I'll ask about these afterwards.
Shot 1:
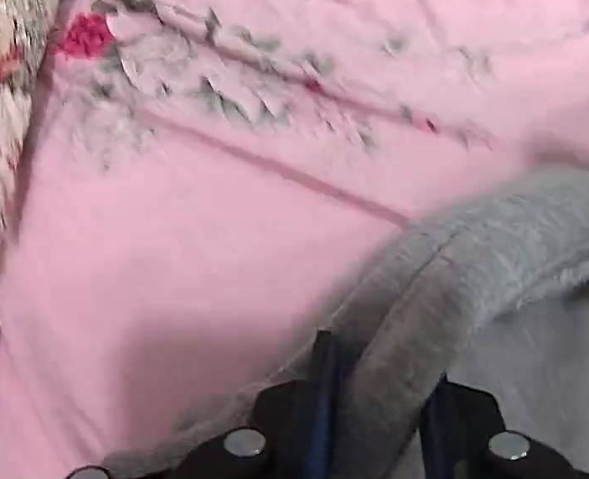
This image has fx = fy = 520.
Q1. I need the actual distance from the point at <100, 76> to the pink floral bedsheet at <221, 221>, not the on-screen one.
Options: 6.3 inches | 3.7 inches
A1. 6.3 inches

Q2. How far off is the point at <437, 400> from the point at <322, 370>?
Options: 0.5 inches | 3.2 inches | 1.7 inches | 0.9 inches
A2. 0.9 inches

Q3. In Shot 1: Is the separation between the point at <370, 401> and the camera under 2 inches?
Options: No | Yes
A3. No

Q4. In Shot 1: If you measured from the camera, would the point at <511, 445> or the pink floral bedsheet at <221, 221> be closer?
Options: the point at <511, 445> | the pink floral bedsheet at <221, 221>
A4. the point at <511, 445>

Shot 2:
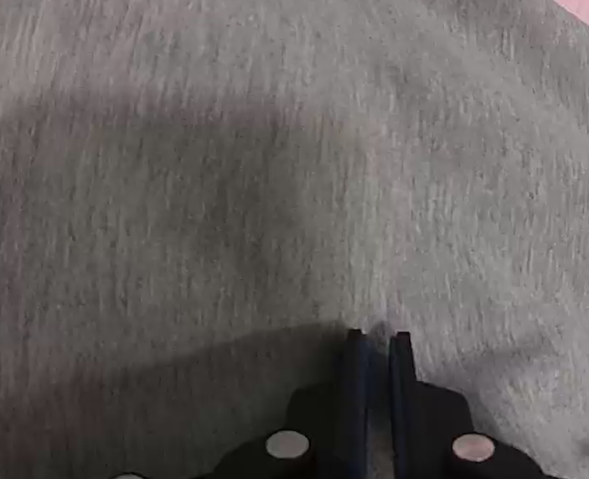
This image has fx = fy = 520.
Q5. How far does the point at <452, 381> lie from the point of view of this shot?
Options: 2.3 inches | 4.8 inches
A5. 4.8 inches

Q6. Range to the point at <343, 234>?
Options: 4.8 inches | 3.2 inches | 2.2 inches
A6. 4.8 inches

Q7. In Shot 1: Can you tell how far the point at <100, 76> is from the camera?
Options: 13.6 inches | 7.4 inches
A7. 13.6 inches

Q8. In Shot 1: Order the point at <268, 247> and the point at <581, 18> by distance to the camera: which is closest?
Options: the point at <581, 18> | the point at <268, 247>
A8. the point at <268, 247>

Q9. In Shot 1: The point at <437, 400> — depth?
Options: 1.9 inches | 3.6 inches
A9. 3.6 inches

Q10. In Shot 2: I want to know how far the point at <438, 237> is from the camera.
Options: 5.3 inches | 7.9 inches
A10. 5.3 inches

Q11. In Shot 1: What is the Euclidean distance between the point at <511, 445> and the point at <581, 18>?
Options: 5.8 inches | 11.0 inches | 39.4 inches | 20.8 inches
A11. 20.8 inches

